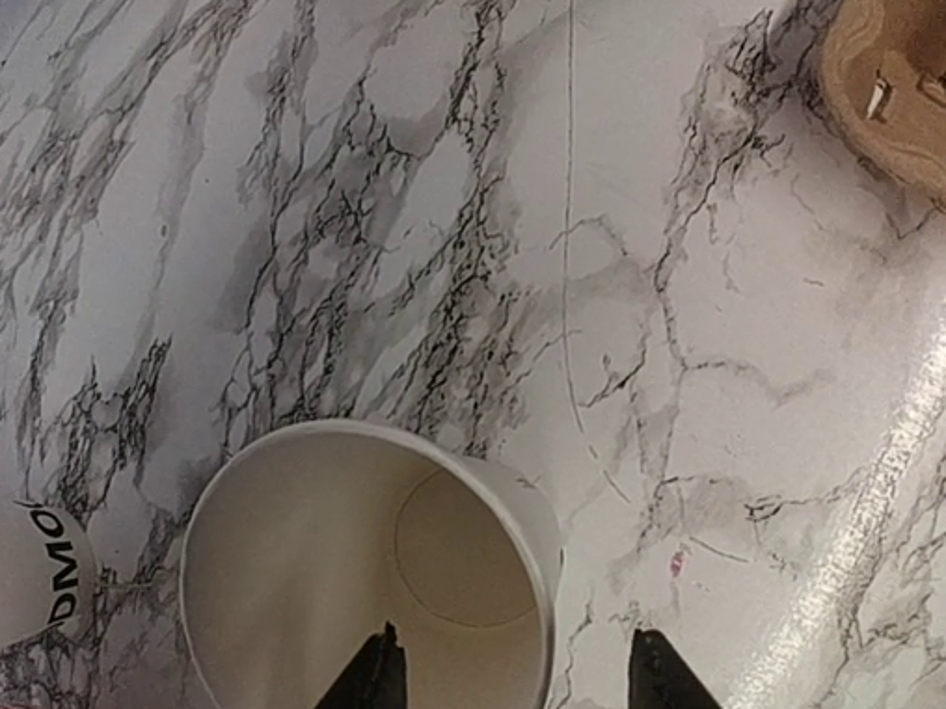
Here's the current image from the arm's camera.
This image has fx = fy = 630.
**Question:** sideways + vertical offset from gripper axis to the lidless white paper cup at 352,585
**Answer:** 1.9 in left and 2.2 in down

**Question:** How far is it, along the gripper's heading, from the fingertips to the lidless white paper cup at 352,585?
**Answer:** 2.6 in

